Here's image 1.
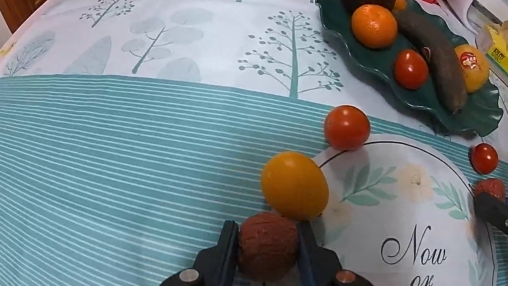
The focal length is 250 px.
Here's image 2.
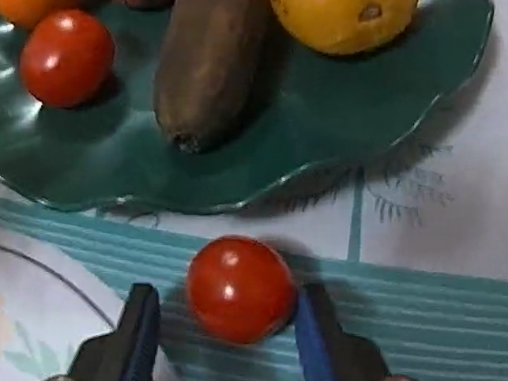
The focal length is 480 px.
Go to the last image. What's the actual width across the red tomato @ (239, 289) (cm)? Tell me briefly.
It's about 2.6 centimetres across.

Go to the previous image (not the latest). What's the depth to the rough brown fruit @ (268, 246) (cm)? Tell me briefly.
Looks like 10.3 centimetres.

